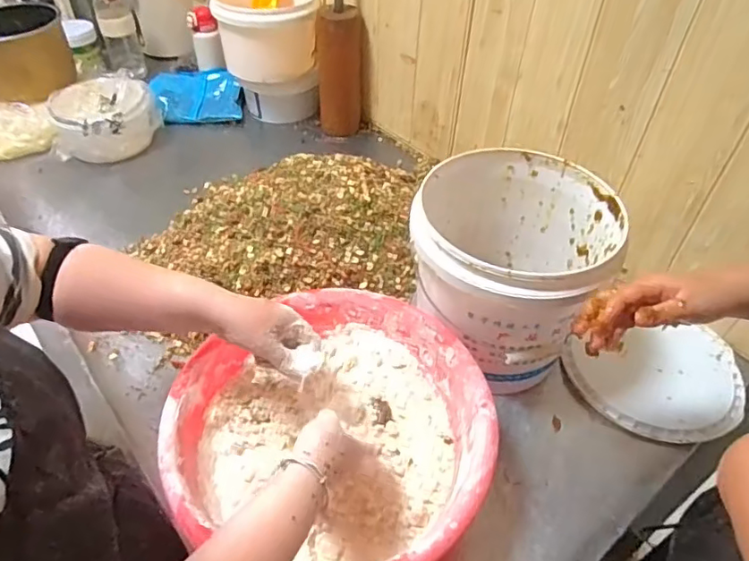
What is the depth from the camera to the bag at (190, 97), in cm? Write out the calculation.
Edges: (152, 95), (241, 91)
Real span across the view ≈ 21.8 cm
Apparent span = √((241 - 152)² + (95 - 91)²) = 89 px
Focal length ≈ 550 px
Distance from the camera = focal length · real span / apparent span = 550 · 21.8 / 89 = 134.7 cm
